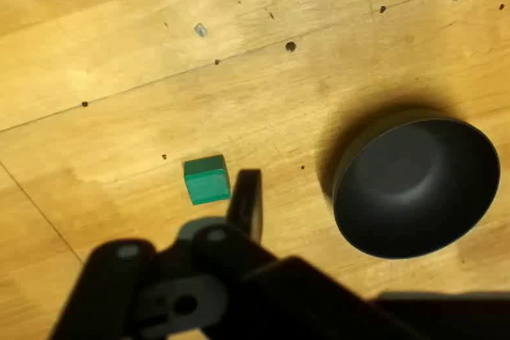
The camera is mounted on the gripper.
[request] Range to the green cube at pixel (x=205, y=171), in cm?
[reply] About 48.3 cm.
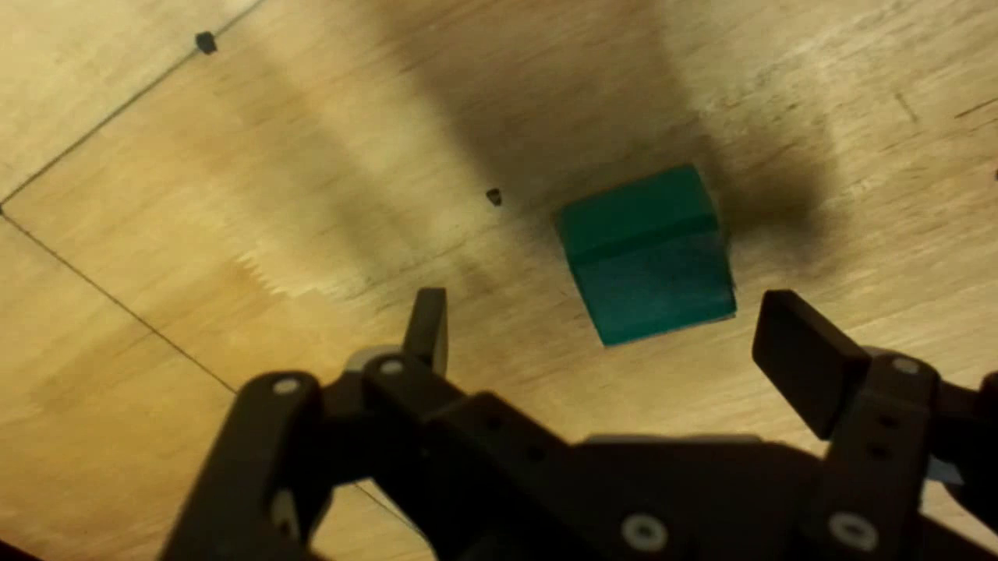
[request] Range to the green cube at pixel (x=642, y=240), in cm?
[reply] About 14.6 cm.
